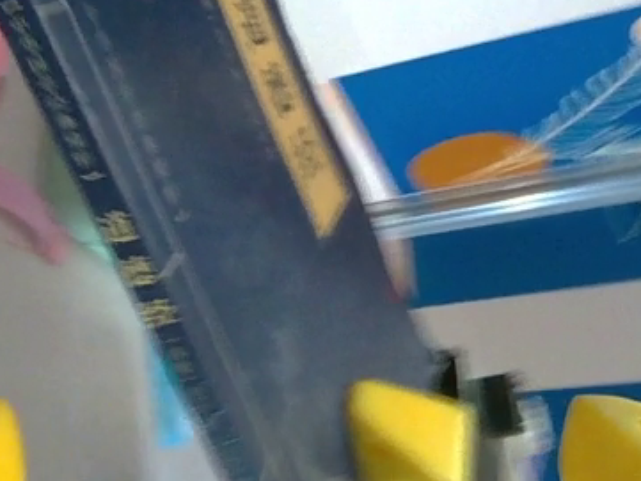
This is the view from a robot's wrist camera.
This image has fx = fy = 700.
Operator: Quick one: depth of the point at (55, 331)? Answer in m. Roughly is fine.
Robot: 0.44 metres
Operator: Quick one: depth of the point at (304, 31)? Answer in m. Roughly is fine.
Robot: 0.63 metres
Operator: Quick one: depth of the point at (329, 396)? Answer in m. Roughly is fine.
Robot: 0.19 metres
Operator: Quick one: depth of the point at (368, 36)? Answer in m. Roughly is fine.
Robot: 0.64 metres
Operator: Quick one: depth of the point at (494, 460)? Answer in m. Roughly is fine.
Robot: 0.23 metres
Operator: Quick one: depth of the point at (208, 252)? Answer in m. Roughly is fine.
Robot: 0.15 metres
